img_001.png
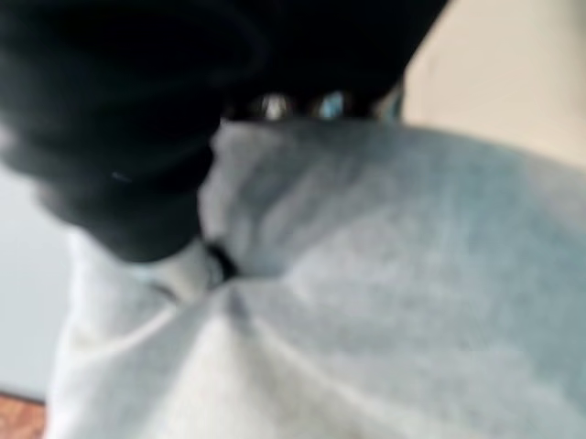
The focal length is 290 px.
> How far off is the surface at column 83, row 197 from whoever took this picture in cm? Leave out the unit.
6.1
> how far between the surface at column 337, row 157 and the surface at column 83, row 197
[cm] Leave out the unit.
7.3
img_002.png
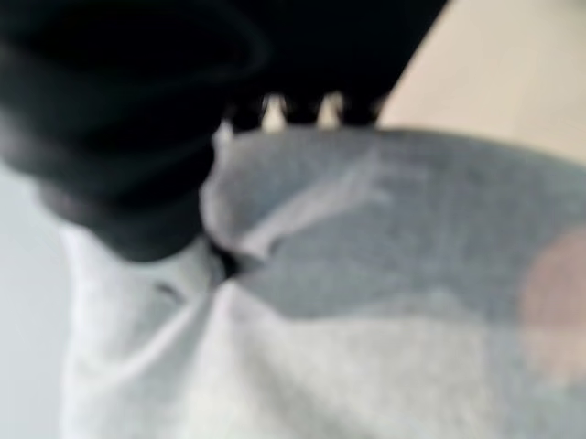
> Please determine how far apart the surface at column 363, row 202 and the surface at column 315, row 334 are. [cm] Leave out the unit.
4.4
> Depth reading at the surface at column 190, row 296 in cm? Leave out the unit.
9.3
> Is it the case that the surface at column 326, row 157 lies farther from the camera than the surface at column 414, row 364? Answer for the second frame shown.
Yes.
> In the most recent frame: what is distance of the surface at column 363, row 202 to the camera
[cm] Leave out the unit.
9.3
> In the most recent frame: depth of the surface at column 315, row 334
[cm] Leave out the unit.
8.5
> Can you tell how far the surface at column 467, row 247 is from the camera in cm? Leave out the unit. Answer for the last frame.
8.3
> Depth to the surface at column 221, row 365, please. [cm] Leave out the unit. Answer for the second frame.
8.7
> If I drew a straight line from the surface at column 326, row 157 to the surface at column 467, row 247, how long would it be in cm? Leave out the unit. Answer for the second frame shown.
5.1
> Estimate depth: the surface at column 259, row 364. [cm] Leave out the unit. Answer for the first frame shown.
8.1
